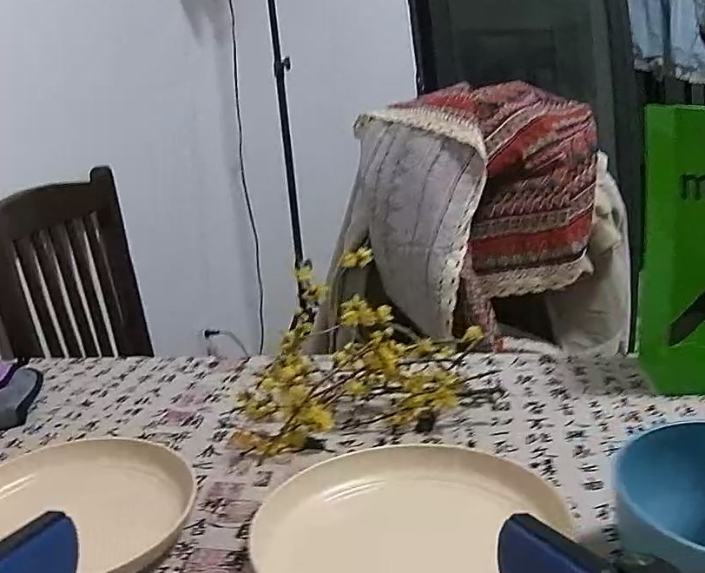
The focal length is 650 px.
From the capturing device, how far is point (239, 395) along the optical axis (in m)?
0.62

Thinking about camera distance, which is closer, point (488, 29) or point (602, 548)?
point (602, 548)

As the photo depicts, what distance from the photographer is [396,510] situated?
426 millimetres

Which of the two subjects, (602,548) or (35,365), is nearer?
(602,548)

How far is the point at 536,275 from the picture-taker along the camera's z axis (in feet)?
3.68

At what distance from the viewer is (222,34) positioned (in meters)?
1.93

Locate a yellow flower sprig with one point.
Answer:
[341, 391]

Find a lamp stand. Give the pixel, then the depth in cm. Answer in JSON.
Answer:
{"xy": [280, 104], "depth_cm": 179.6}

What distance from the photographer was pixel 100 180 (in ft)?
4.07

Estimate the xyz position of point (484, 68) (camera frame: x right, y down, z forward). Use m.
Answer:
(0.440, -0.726, 2.025)

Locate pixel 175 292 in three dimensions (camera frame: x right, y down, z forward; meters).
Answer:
(-0.457, 0.010, 1.637)

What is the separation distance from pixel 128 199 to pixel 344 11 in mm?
937

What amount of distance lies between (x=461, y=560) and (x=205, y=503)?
0.654 feet

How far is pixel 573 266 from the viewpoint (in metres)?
1.13

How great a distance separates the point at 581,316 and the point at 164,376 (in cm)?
84.7

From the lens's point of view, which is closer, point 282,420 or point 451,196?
point 282,420

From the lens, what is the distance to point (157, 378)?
0.71m

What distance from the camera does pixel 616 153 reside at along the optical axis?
78.92 inches

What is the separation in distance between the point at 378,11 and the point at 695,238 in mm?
1572
